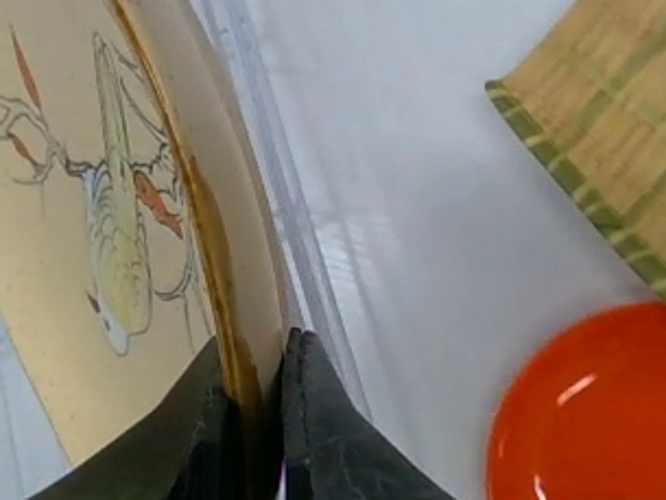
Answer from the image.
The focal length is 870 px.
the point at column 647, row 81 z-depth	14.8 in
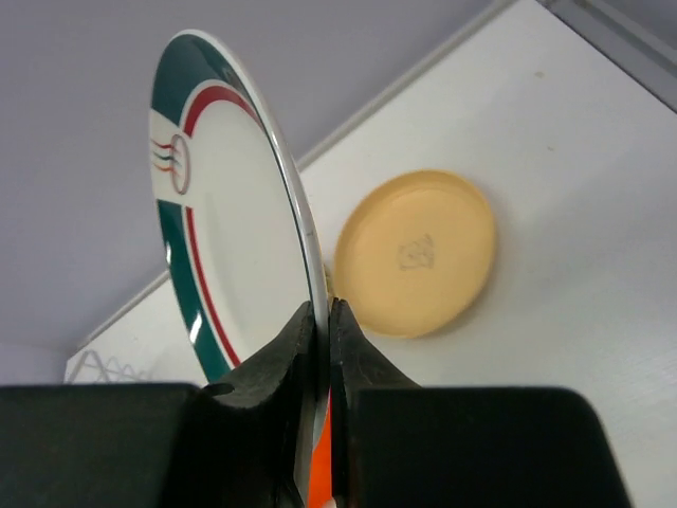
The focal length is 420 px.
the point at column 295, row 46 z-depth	21.1 in
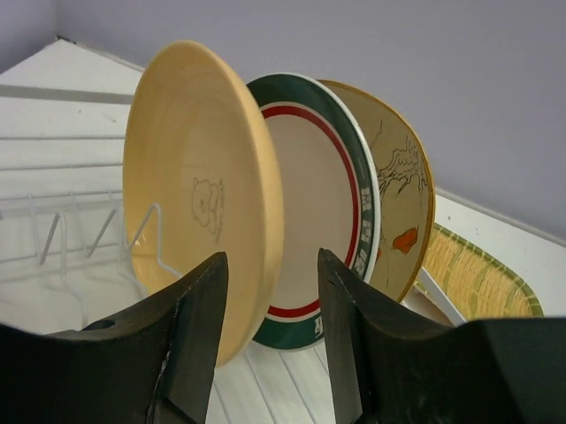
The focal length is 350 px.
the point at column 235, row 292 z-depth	7.4 in
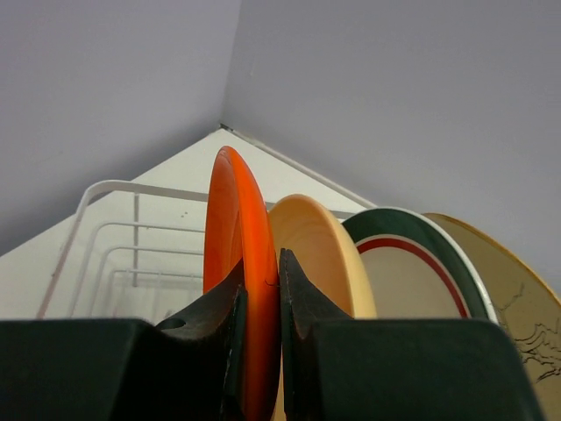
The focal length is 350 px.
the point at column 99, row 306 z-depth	12.3 in
